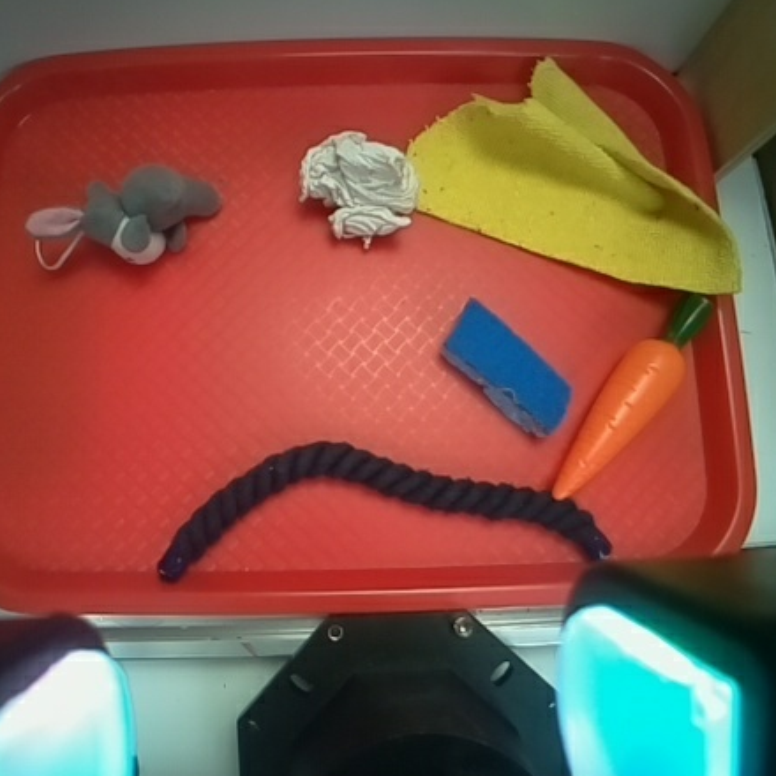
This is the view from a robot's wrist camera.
Query: What is the longest measurement of the yellow cloth seen at (x=572, y=179)? No need to be exact. Tell me briefly.
Result: Somewhere around 154 mm.
Query: What is the longest measurement of the carrot seen at (x=625, y=415)? No need to be exact. Tell me briefly.
Result: Somewhere around 122 mm.
Query: The carrot seen at (x=625, y=415): how wide? No need to be exact. Tell me briefly.
Result: The carrot seen at (x=625, y=415): about 30 mm.
